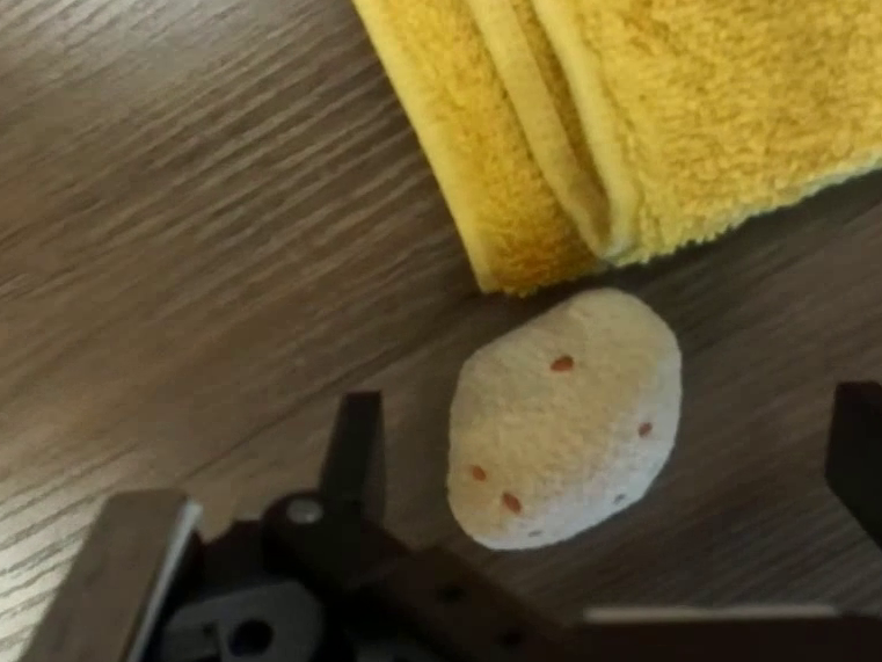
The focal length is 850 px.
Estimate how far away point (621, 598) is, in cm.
19.7
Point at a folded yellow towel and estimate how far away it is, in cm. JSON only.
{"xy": [793, 52], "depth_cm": 15.5}
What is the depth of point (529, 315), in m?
0.18
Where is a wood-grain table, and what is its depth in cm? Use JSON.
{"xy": [37, 193], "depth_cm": 17.3}
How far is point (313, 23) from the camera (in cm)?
16.5
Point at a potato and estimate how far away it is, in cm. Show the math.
Location: (566, 426)
Endpoints: (446, 487), (682, 355)
Apparent span = sqrt((682 - 446)^2 + (487 - 355)^2) = 270 px
Real span ≈ 5.2 cm
Depth = focal length * real span / apparent span = 850 * 5.2 / 270 = 16.4 cm
